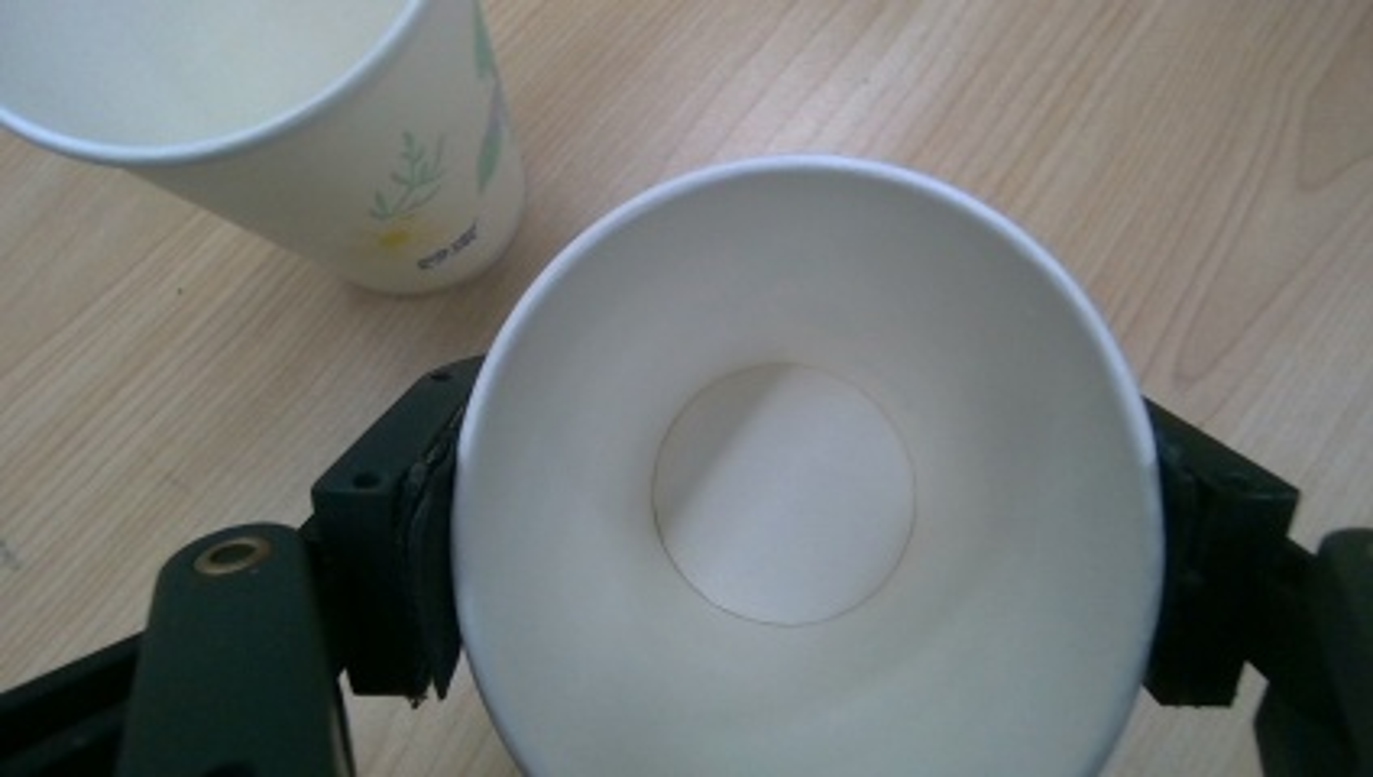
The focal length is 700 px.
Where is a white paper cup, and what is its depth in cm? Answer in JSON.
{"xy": [306, 111], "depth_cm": 8.5}
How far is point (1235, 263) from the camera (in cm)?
15.9
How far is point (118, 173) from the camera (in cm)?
17.3
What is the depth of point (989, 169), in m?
0.166
